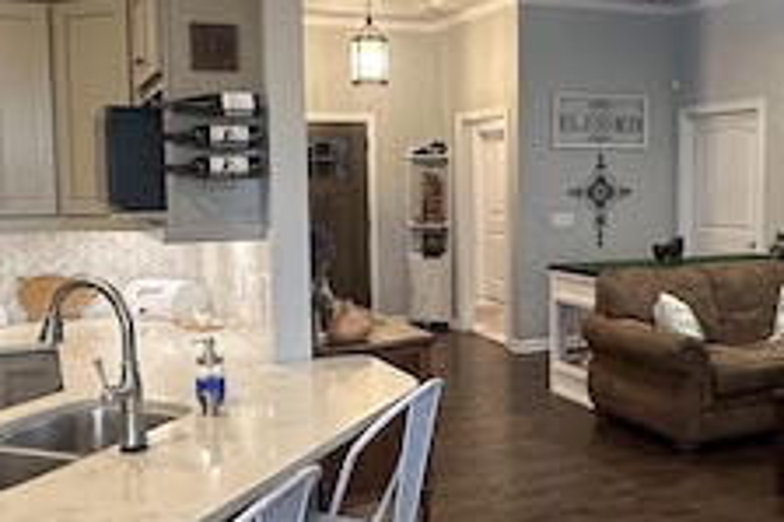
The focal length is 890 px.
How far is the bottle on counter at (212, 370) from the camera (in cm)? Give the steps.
Edges: (210, 335), (210, 416)
Actual span ≈ 22.5 cm
Span in pixels = 416 − 335 = 81 px
Depth = focal length × actual span ÷ span in pixels = 890 × 22.5 ÷ 81 = 247.2 cm
